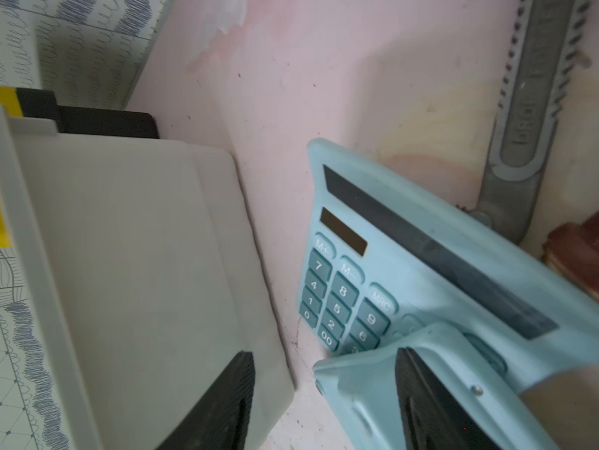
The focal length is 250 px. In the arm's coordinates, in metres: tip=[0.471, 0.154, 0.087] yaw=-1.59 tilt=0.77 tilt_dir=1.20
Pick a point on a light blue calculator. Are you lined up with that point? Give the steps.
Light blue calculator: at (421, 294)
Going straight down, the gripper lands at: (384, 311)
Gap right in the image: about 0.019 m
Gap up in the image: about 0.017 m
Image right, in the arm's axes = (cos(yaw), sin(yaw)) = (cos(-1.59), sin(-1.59)) = (-0.019, -1.000)
Image up, in the arm's axes = (-sin(yaw), cos(yaw)) = (1.000, -0.019)
Move = gap right * image right + gap up * image up = 0.019 * (-0.019, -1.000) + 0.017 * (1.000, -0.019) = (0.017, -0.019) m
New position = tip + move = (0.471, 0.154) + (0.017, -0.019) = (0.488, 0.135) m
Distance to move = sqrt(0.017^2 + (-0.019)^2) = 0.025 m
Lined up (within 0.02 m)? 0.025 >= 0.02, so no
